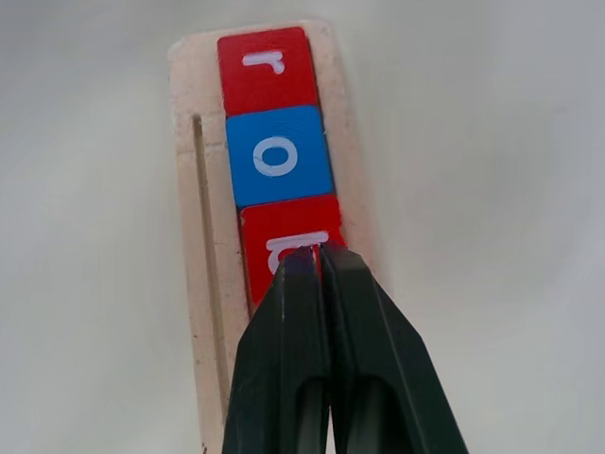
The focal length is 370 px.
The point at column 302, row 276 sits 7.4 centimetres from the camera.
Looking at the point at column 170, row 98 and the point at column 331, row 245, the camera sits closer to the point at column 331, row 245.
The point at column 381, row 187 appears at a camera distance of 12.6 centimetres.
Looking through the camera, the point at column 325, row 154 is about 12.0 centimetres away.
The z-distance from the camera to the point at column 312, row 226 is 11.4 centimetres.
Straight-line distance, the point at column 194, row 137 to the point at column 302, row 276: 7.3 centimetres.
